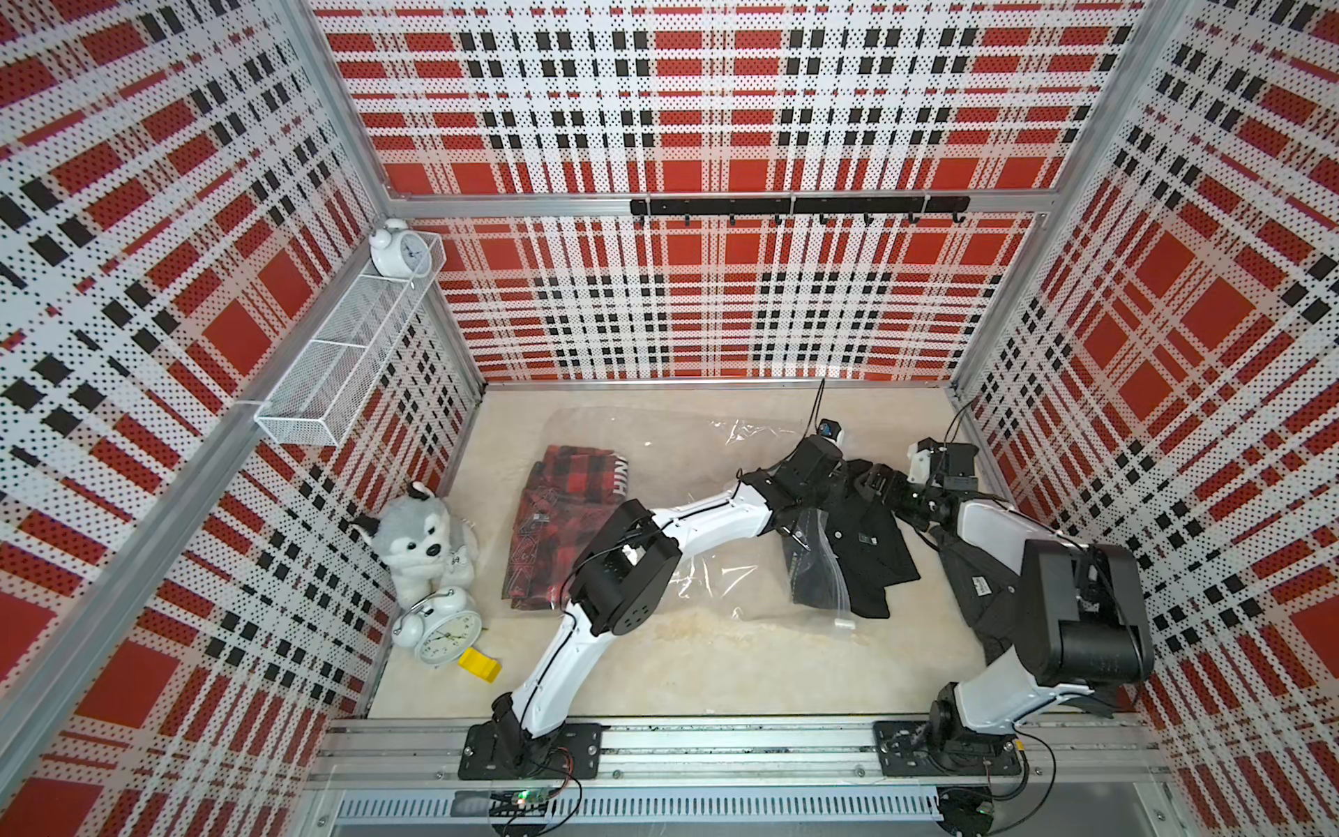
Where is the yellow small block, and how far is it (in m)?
(476, 662), 0.815 m
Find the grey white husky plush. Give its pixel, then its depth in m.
(427, 549), 0.782 m
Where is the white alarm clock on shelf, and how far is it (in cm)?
(397, 250), 81.3 cm
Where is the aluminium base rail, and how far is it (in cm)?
(655, 773), 74.2 cm
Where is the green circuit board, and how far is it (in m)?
(536, 798), 0.700 m
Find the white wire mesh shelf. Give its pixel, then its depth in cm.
(317, 402), 69.4 cm
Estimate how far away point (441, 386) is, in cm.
113.3
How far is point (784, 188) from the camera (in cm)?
91.9
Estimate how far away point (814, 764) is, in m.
0.742
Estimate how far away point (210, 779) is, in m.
0.591
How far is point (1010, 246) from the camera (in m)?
1.005
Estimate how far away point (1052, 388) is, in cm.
96.9
